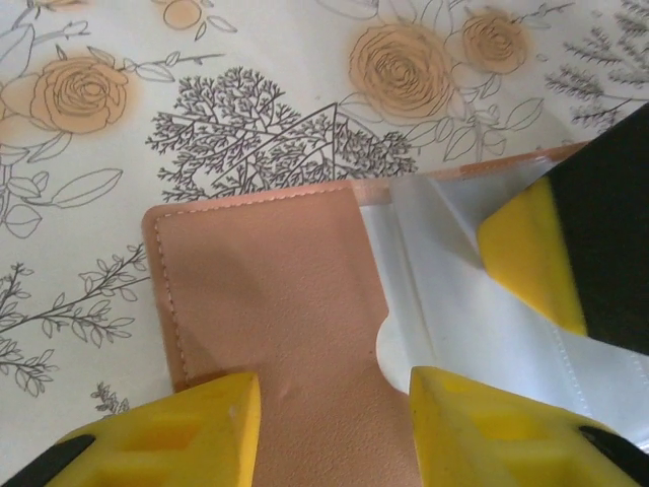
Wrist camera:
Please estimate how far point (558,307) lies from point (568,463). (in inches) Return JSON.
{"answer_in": 1.5}

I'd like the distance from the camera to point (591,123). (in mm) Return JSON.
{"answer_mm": 151}

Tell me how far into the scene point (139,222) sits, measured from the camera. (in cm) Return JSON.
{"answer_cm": 11.6}

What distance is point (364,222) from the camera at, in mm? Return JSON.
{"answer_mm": 124}

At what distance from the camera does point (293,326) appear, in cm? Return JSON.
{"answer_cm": 11.1}

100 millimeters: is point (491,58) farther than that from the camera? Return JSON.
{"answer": true}

